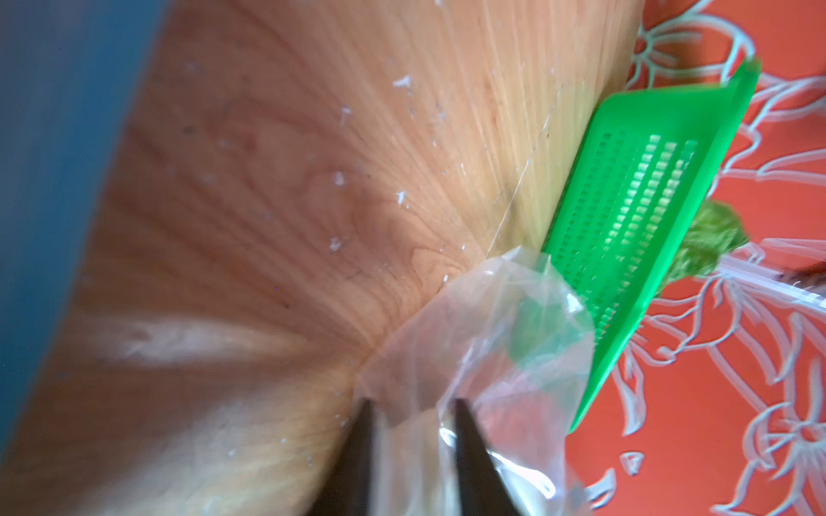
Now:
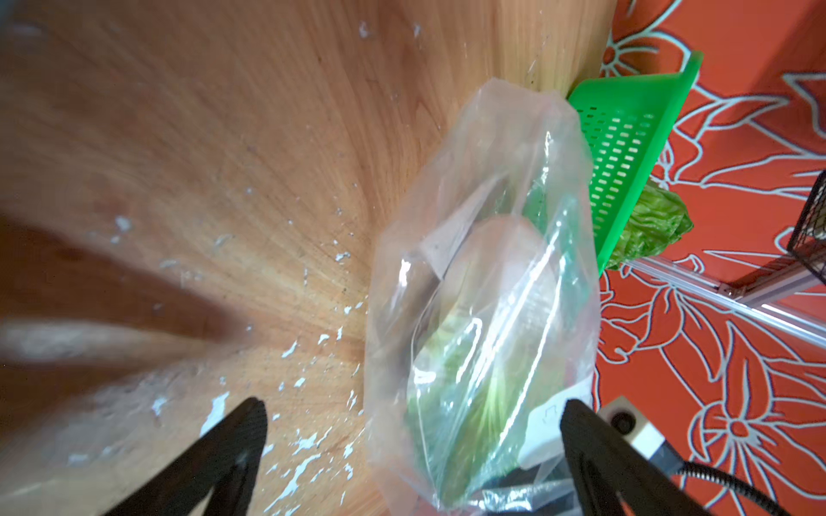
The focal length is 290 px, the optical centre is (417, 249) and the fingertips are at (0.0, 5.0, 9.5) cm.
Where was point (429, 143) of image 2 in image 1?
[431, 271]
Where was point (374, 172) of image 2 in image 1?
[371, 337]
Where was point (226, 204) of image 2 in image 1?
[207, 480]
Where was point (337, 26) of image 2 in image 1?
[302, 264]
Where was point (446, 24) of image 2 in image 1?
[435, 165]
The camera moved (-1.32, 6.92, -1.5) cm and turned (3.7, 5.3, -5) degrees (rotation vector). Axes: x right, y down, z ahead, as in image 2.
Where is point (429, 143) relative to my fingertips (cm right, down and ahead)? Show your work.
In image 1: (431, 271)
Lens distortion: small
Corrected for the turn = (431, 271) rotated by (-3.7, -5.3, 5) degrees = (401, 290)
Disparity in y = 290 - 143 = 147 px
Pixels from centre = 290 - 249 = 41 px
Depth = (focal length * move down - pixels from centre * move ahead) / disparity = (290 * 6.92 - 41 * (-1.5)) / 147 = (2006.8 - (-61.5)) / 147 = 2068.3 / 147 = 14.1 cm
Right of the camera ~ 0.5 cm
Down from the camera ~ -4.8 cm
From the fingertips = (right, down, depth) - fingertips = (0.5, -4.8, 14.1) - (0.0, 5.0, 9.5) = (0.5, -9.8, 4.6) cm
If I closed now, would that point be between the fingertips? no
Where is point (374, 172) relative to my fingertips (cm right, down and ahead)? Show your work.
In image 1: (371, 337)
Lens distortion: small
Corrected for the turn = (371, 337) rotated by (-3.7, -5.3, 5) degrees = (333, 354)
Disparity in y = 354 - 172 = 182 px
Pixels from centre = 354 - 249 = 105 px
Depth = (focal length * move down - pixels from centre * move ahead) / disparity = (290 * 6.92 - 105 * (-1.5)) / 182 = (2006.8 - (-157.5)) / 182 = 2164.3 / 182 = 11.9 cm
Right of the camera ~ -1.8 cm
Down from the camera ~ -3.0 cm
From the fingertips = (right, down, depth) - fingertips = (-1.8, -3.0, 11.9) - (0.0, 5.0, 9.5) = (-1.8, -8.0, 2.4) cm
If I closed now, would that point be between the fingertips? no
